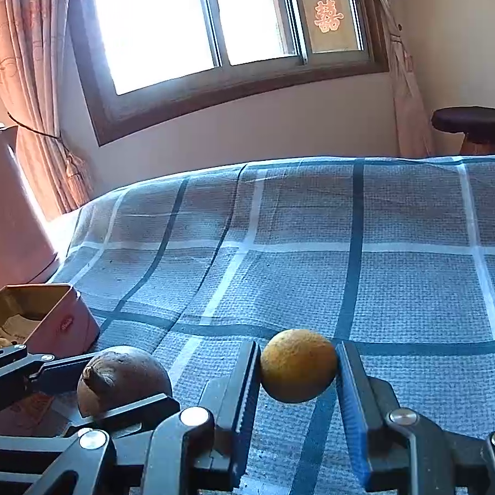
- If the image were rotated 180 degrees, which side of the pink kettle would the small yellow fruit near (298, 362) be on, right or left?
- left
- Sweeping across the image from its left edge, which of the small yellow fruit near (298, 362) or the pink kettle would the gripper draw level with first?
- the pink kettle
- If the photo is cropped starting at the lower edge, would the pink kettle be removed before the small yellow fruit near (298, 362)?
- no
